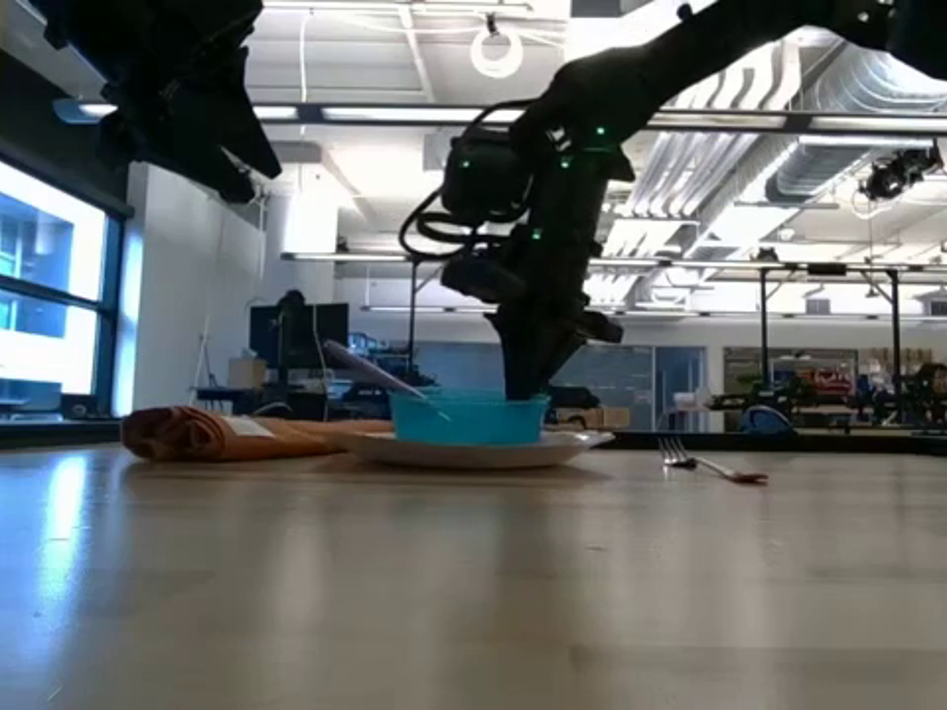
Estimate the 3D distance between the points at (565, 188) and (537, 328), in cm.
11.1
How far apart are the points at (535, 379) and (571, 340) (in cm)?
4.3
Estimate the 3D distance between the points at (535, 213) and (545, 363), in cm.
11.9
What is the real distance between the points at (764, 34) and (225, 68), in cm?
38.3
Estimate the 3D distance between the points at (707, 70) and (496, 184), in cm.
18.8
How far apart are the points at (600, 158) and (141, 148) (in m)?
0.33
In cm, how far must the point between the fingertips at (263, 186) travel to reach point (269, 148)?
3.3
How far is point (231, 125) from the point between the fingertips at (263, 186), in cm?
5.3
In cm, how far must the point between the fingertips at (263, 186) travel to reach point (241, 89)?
6.7
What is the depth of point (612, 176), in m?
0.53
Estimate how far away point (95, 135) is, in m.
0.45
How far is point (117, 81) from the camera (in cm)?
40.0
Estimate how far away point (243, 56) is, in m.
0.40
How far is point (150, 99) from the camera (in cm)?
42.7
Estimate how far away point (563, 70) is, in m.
0.51
